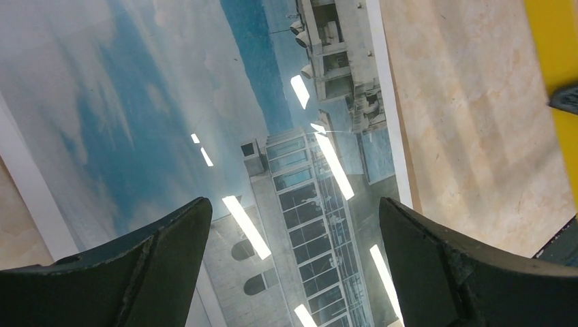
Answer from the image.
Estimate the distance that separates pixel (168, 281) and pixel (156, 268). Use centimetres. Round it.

1

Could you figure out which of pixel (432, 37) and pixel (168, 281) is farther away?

pixel (432, 37)

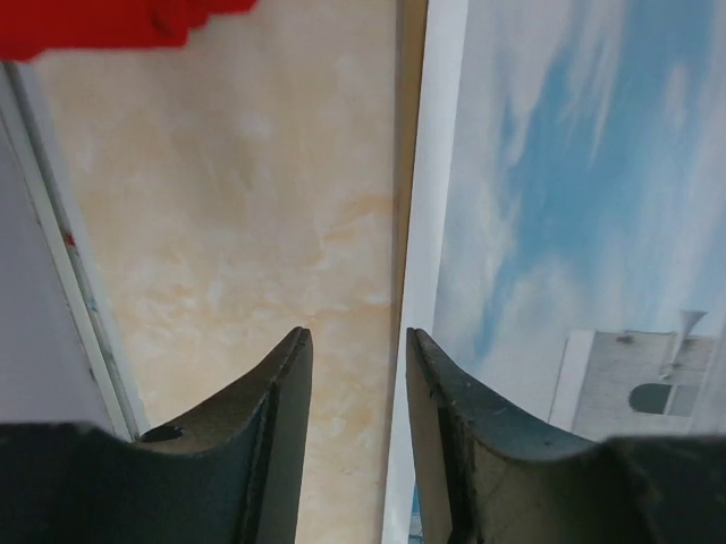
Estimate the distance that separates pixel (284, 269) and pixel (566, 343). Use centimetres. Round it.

13

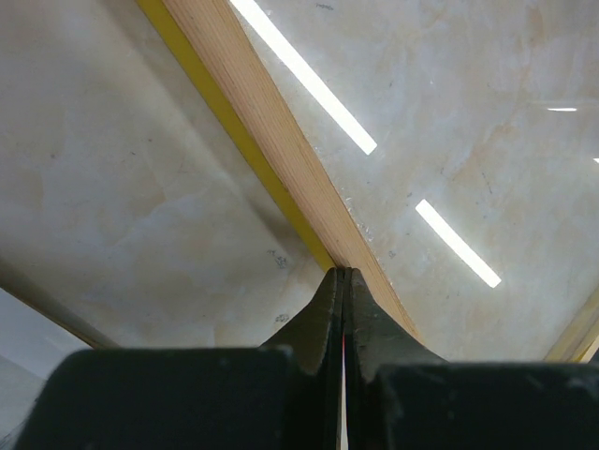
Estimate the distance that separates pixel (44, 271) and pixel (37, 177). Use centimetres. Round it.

3

